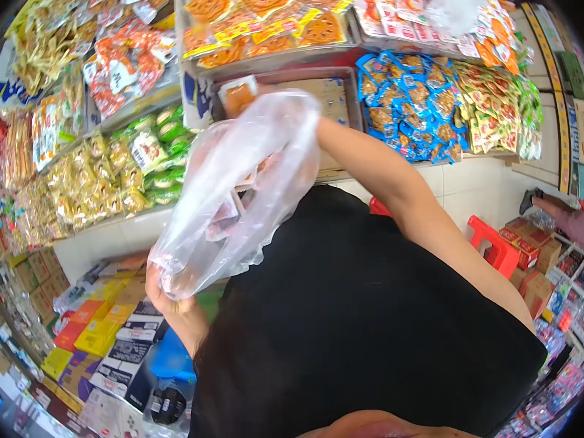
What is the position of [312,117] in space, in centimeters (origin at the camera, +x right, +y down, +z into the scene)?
(2.5, -12.1, 24.8)

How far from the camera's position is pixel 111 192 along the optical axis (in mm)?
438

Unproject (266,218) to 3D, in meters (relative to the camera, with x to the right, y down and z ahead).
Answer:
(-0.028, 0.000, 0.252)

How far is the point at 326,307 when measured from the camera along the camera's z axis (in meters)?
2.01

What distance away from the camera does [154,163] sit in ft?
1.42

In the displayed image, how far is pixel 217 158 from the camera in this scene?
0.22 metres

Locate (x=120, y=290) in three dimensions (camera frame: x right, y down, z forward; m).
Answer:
(-1.061, 0.441, 1.035)

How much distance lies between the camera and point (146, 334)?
0.65 meters

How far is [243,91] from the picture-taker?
1.218 feet

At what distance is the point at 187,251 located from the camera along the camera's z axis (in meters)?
0.20

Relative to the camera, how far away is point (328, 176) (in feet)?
1.59

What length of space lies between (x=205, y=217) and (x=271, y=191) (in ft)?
0.27

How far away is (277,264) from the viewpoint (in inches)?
76.71
